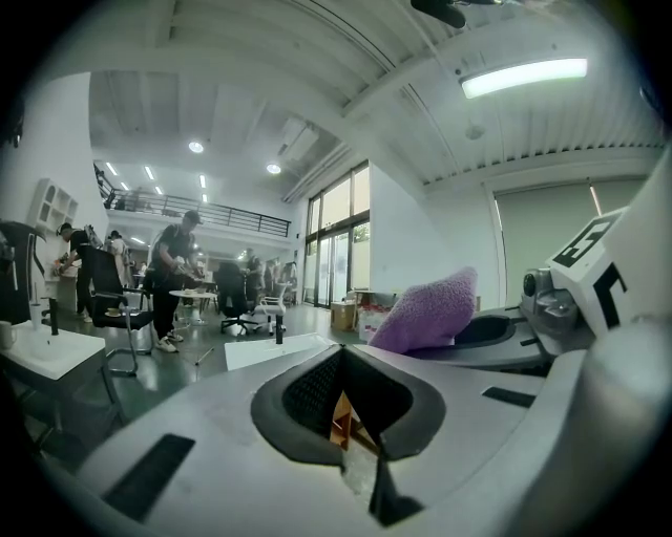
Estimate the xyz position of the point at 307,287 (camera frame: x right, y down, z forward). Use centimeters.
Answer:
(-110.4, 71.4, 554.1)

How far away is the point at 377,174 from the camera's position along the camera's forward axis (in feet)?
10.659

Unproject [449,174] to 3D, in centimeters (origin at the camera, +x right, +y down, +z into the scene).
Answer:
(178.4, -149.6, 201.9)

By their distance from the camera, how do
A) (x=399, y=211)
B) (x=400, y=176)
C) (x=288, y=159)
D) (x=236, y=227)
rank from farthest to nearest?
(x=236, y=227), (x=288, y=159), (x=399, y=211), (x=400, y=176)

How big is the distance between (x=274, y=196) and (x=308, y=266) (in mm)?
3266

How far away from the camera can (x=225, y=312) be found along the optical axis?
202.3 cm

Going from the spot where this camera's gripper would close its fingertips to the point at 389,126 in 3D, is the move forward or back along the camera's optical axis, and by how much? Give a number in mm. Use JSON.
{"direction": "forward", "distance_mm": 1264}

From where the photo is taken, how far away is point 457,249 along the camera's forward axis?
2067 mm

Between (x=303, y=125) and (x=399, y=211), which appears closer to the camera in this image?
(x=399, y=211)

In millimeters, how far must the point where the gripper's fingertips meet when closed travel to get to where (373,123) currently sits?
2086

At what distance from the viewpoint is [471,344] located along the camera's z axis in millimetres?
81

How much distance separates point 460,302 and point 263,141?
215.69 inches

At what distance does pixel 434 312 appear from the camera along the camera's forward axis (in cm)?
9.6

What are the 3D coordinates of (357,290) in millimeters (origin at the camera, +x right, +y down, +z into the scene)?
(398, 460, 3250)

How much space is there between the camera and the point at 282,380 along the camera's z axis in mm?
60

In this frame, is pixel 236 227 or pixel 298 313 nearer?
pixel 298 313

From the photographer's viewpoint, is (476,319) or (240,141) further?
(240,141)

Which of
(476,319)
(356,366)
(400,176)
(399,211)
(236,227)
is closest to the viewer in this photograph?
(356,366)

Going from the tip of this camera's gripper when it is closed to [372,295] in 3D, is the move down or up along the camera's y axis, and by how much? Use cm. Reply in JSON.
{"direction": "down", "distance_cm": 45.4}

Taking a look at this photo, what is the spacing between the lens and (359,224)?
4008 mm

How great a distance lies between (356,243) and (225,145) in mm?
4908

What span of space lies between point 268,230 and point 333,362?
6.476m

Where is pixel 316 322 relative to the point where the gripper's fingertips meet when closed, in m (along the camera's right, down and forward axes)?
(-0.452, 1.070, 3.028)

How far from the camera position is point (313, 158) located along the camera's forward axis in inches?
175.96

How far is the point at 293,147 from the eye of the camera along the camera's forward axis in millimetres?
3920

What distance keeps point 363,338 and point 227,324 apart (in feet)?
7.132

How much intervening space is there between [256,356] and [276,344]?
0.566ft
